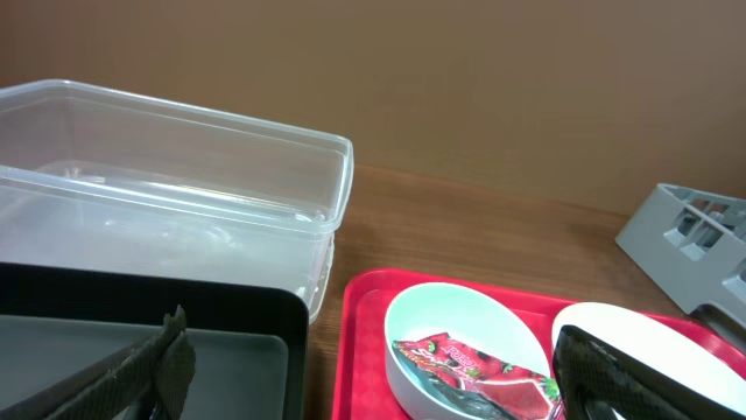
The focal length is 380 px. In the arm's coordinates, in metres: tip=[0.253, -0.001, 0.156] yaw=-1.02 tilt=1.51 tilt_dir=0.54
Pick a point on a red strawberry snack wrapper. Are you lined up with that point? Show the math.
Red strawberry snack wrapper: at (487, 386)
Where the gripper would land if it went straight down: below the image
Gap right in the image ≈ 0.109 m
Gap up in the image ≈ 0.096 m
Image right, in the arm's axes = (cos(yaw), sin(yaw)) = (cos(-1.02), sin(-1.02)) = (0.523, -0.852)
Image up, in the arm's axes = (-sin(yaw), cos(yaw)) = (0.852, 0.523)
Move = gap right * image right + gap up * image up = 0.109 * (0.523, -0.852) + 0.096 * (0.852, 0.523) = (0.139, -0.043) m
Target = tip + move = (0.253, -0.001) + (0.139, -0.043) = (0.392, -0.044) m
Length of the move = sqrt(0.139^2 + (-0.043)^2) = 0.145 m
Lined up (within 0.02 m)? 0.145 >= 0.02, so no
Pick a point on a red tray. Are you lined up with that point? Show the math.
Red tray: at (364, 397)
Where the gripper would land if it went straight down: below the image
Gap right in the image ≈ 0.032 m
Gap up in the image ≈ 0.101 m
Image right, in the arm's axes = (cos(yaw), sin(yaw)) = (cos(-1.02), sin(-1.02)) = (0.523, -0.852)
Image up, in the arm's axes = (-sin(yaw), cos(yaw)) = (0.852, 0.523)
Move = gap right * image right + gap up * image up = 0.032 * (0.523, -0.852) + 0.101 * (0.852, 0.523) = (0.103, 0.026) m
Target = tip + move = (0.253, -0.001) + (0.103, 0.026) = (0.356, 0.025) m
Length of the move = sqrt(0.103^2 + 0.026^2) = 0.106 m
Lined up (within 0.02 m)? 0.106 >= 0.02, so no
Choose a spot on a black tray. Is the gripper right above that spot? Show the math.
Black tray: at (76, 313)
Where the gripper would land if it went straight down: below the image
Gap right in the image ≈ -0.182 m
Gap up in the image ≈ 0.129 m
Image right, in the arm's axes = (cos(yaw), sin(yaw)) = (cos(-1.02), sin(-1.02)) = (0.523, -0.852)
Image up, in the arm's axes = (-sin(yaw), cos(yaw)) = (0.852, 0.523)
Move = gap right * image right + gap up * image up = -0.182 * (0.523, -0.852) + 0.129 * (0.852, 0.523) = (0.015, 0.223) m
Target = tip + move = (0.253, -0.001) + (0.015, 0.223) = (0.268, 0.222) m
Length of the move = sqrt(0.015^2 + 0.223^2) = 0.224 m
Lined up (within 0.02 m)? 0.224 >= 0.02, so no
